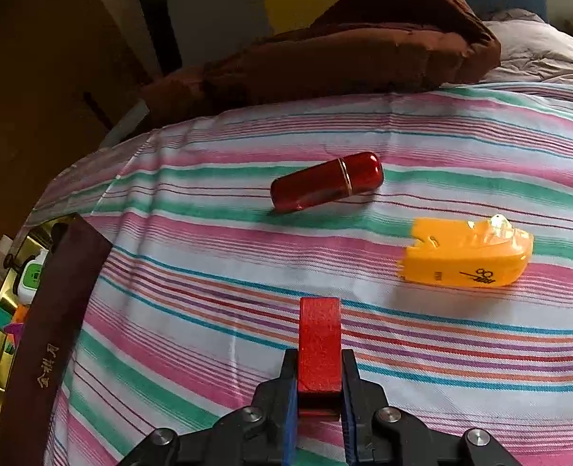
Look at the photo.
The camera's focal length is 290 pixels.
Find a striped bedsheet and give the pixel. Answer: (461, 376)
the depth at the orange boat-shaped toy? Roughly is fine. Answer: 12 cm
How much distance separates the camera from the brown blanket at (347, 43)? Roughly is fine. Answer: 24 cm
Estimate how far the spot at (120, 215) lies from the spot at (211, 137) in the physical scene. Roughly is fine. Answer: 13 cm
